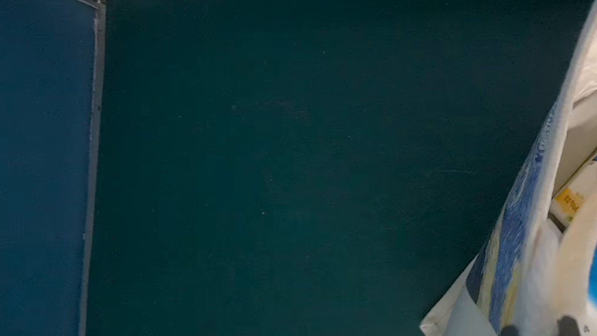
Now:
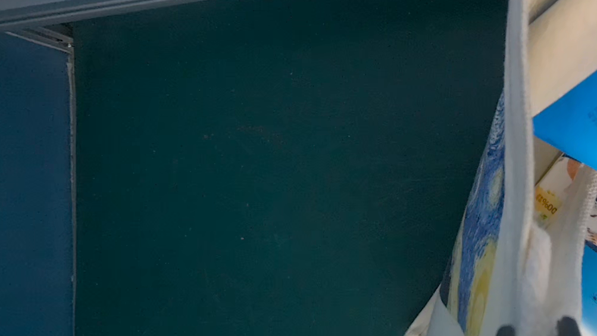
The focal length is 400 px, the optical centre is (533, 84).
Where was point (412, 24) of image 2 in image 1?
[446, 14]
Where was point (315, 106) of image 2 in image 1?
[343, 88]
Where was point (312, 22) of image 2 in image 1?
[345, 3]
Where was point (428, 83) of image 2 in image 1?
[459, 74]
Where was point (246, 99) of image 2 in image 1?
[274, 74]
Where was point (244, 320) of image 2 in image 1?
[260, 296]
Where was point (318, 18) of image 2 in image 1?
[352, 0]
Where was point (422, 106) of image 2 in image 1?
[451, 98]
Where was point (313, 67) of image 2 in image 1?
[344, 48]
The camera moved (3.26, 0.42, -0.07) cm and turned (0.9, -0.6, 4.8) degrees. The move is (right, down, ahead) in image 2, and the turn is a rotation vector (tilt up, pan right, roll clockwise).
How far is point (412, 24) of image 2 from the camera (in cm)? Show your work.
Match in image 1: (446, 14)
Lens distortion: small
Corrected for the turn = (446, 14) rotated by (-0.9, 0.6, -4.8) degrees = (445, 28)
Disparity in x = 445 - 412 = 33 px
Pixels from centre = 445 - 533 = -88 px
Depth = (focal length × move right - pixels from centre × move ahead) / disparity = (400 × 3.26 - (-88) × (-0.07)) / 33 = (1304 - 6.16) / 33 = 1297.84 / 33 = 39.3 cm
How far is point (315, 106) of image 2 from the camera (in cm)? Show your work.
Match in image 1: (343, 88)
Lens distortion: small
Corrected for the turn = (343, 88) rotated by (-0.9, 0.6, -4.8) degrees = (349, 110)
Disparity in x = 349 - 315 = 34 px
Pixels from centre = 349 - 533 = -184 px
Depth = (focal length × move right - pixels from centre × move ahead) / disparity = (400 × 3.26 - (-184) × (-0.07)) / 34 = (1304 - 12.88) / 34 = 1291.12 / 34 = 38.0 cm
